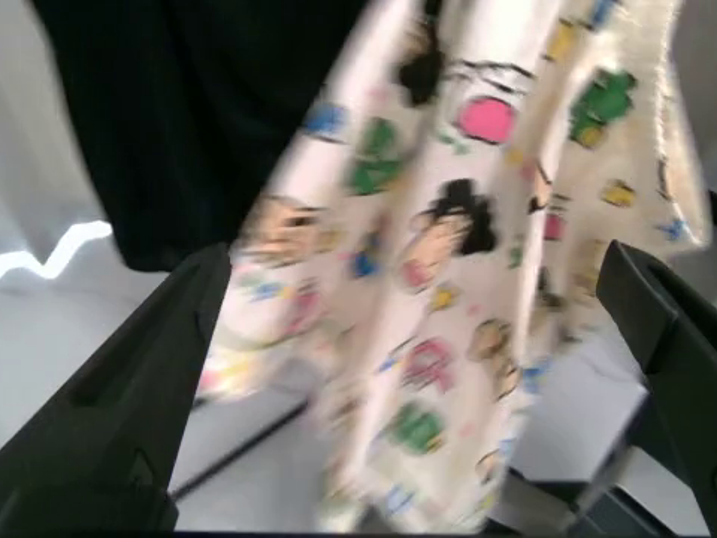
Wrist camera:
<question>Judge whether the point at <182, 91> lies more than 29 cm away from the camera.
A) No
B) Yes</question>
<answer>B</answer>
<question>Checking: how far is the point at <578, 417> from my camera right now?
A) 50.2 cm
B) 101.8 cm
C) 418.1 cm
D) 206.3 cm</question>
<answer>B</answer>
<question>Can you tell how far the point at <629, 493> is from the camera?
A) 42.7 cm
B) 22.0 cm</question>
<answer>A</answer>
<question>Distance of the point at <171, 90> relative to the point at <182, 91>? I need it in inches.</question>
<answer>0.4 in</answer>
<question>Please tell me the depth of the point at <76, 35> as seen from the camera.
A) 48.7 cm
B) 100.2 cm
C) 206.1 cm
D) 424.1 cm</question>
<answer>A</answer>
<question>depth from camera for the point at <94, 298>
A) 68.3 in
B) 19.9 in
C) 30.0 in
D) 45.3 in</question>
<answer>D</answer>
